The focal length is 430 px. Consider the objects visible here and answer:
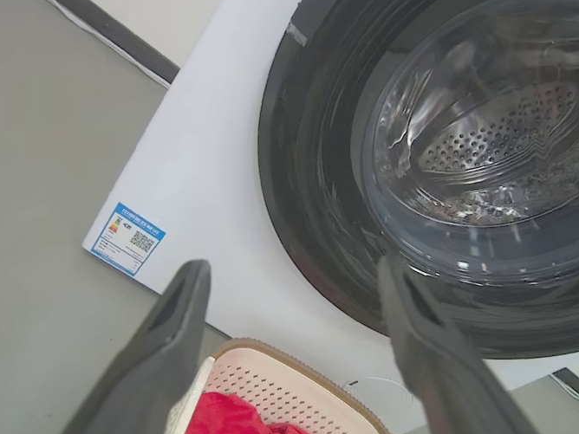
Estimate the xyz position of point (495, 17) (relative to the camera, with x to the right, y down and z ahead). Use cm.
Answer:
(17.5, -17.0, 35.0)

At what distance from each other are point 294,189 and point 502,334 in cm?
30.2

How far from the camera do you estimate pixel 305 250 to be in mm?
486

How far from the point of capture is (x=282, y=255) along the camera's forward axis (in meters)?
0.53

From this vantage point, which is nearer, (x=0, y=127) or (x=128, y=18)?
(x=0, y=127)

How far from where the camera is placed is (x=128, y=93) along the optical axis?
2.956 feet

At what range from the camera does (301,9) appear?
336mm

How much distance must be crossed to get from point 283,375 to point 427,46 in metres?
0.42

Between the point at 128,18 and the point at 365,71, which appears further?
the point at 128,18

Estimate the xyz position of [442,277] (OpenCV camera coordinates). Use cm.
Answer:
(17.8, 7.1, 49.4)

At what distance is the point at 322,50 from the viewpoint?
0.36m

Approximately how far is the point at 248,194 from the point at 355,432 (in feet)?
1.17

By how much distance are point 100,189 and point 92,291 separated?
188mm

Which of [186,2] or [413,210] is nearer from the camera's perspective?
[413,210]

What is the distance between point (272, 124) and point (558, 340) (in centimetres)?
40.6

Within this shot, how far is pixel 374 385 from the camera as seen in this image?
2.153ft

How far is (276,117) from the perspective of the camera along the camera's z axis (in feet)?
1.30

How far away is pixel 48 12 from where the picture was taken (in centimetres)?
91.0

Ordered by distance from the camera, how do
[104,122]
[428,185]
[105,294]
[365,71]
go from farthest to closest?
[104,122] → [105,294] → [428,185] → [365,71]

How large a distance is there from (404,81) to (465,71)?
0.197 feet

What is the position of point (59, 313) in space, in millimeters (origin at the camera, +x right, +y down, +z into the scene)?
(-293, 122, 545)

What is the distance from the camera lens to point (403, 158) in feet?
1.50

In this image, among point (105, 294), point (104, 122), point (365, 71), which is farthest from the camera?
point (104, 122)
